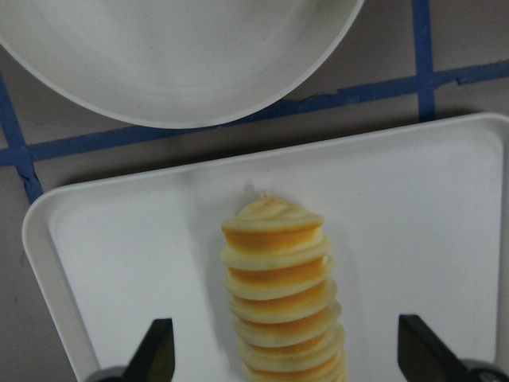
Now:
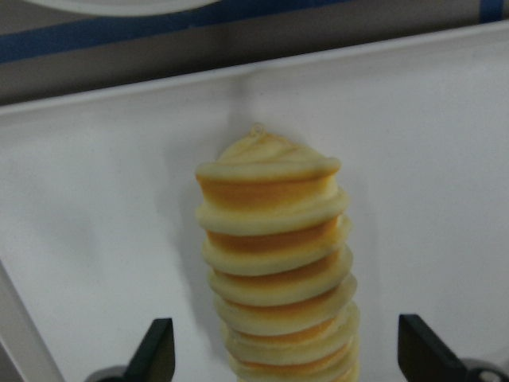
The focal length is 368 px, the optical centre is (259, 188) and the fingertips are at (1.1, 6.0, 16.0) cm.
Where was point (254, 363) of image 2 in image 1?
[264, 371]
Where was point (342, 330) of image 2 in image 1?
[331, 345]
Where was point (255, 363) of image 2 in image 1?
[265, 371]
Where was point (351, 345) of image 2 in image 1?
[339, 358]
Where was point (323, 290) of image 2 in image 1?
[314, 311]
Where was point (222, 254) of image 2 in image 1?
[239, 284]
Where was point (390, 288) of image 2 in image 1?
[370, 314]
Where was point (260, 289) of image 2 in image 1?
[267, 310]
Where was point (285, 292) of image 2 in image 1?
[286, 313]
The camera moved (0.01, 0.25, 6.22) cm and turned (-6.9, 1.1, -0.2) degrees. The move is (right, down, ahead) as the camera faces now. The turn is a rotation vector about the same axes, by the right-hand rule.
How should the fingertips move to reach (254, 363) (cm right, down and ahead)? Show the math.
In image 1: (264, 371)
Lens distortion: small
Corrected for the turn = (264, 371) rotated by (6.9, -1.1, 0.2) degrees = (256, 319)
Shift in y = 319 - 363 = -44 px
Pixels from centre = 319 - 188 = 131 px
Depth = (focal length · move down - pixels from centre · move ahead) / shift = (368 · 0.25 - 131 · 6.22) / (-44) = (92 - 814.82) / (-44) = -722.82 / (-44) = 16.4 cm
Right of the camera = (x - centre x) · depth / focal length = (254 - 259) · 16.4 / 368 = -0.2 cm
Down from the camera = (y - centre y) · depth / focal length = (363 - 188) · 16.4 / 368 = 7.8 cm
From the fingertips = (right, down, depth) - fingertips = (-0.2, 7.8, 16.4) - (1.1, 6.0, 16.0) = (-1.3, 1.8, 0.4) cm
Between the fingers? no
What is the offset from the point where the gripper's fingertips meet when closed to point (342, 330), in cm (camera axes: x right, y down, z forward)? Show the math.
In image 1: (331, 345)
Lens distortion: small
Corrected for the turn = (331, 345) rotated by (6.9, -1.1, 0.2) degrees = (320, 295)
Shift in y = 295 - 330 = -35 px
Pixels from centre = 295 - 188 = 107 px
Depth = (focal length · move down - pixels from centre · move ahead) / shift = (368 · 0.25 - 107 · 6.22) / (-35) = (92 - 665.54) / (-35) = -573.54 / (-35) = 16.4 cm
Right of the camera = (x - centre x) · depth / focal length = (342 - 259) · 16.4 / 368 = 3.7 cm
Down from the camera = (y - centre y) · depth / focal length = (330 - 188) · 16.4 / 368 = 6.3 cm
From the fingertips = (right, down, depth) - fingertips = (3.7, 6.3, 16.4) - (1.1, 6.0, 16.0) = (2.6, 0.3, 0.4) cm
Between the fingers? maybe
